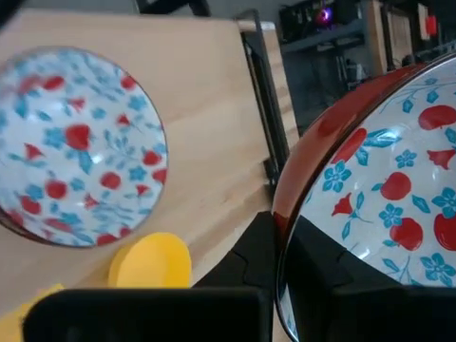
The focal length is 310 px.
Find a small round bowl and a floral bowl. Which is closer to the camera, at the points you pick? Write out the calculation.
Small round bowl: at (69, 136), depth ≈ 22.1 cm
Floral bowl: at (430, 193), depth ≈ 14.7 cm
Depths: 14.7 < 22.1
Answer: floral bowl
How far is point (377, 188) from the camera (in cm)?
14.2
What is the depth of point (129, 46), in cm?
27.5
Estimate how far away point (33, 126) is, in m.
0.201
